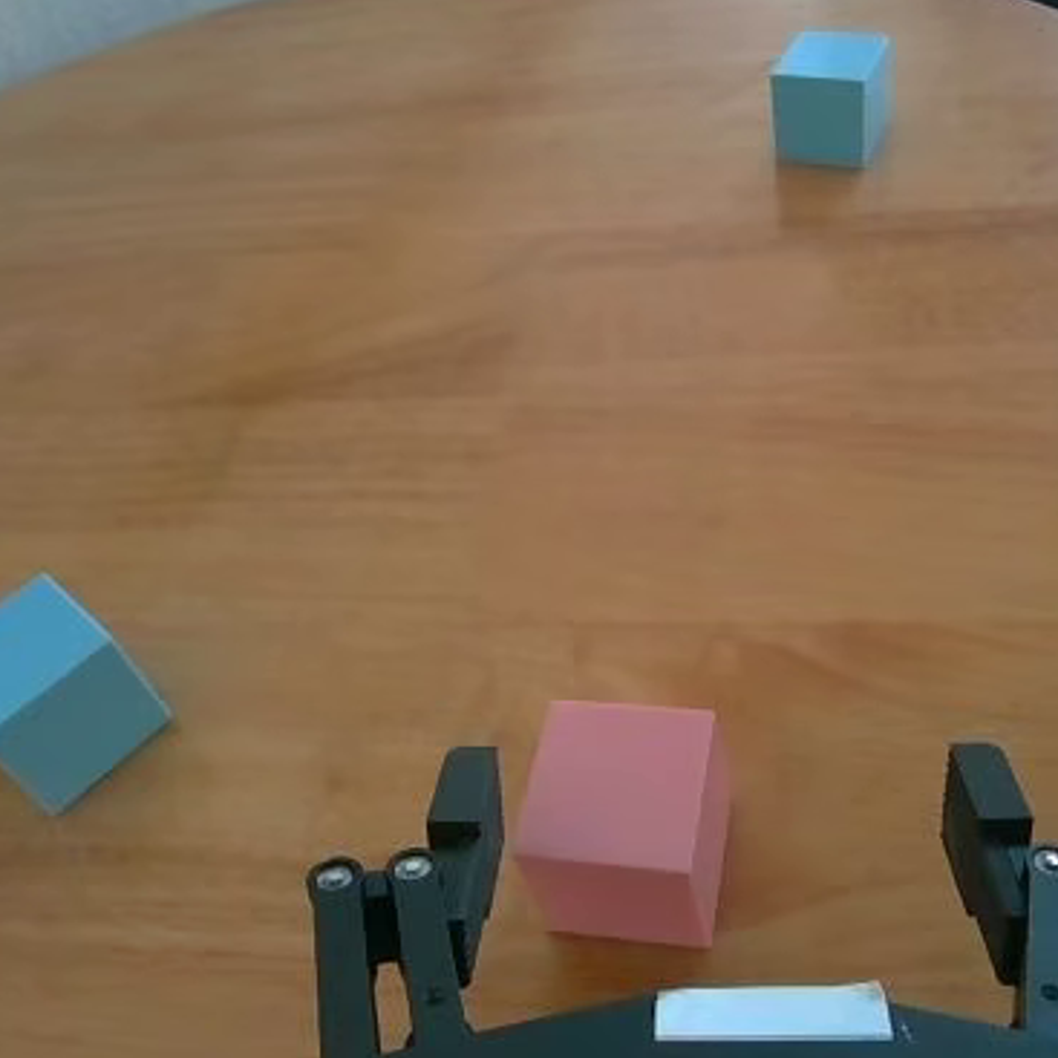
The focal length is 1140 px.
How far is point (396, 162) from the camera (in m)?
0.405
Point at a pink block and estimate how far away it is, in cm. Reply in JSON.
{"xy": [624, 820], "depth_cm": 18.3}
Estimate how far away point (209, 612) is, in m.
0.269
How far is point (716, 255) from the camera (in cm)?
34.1
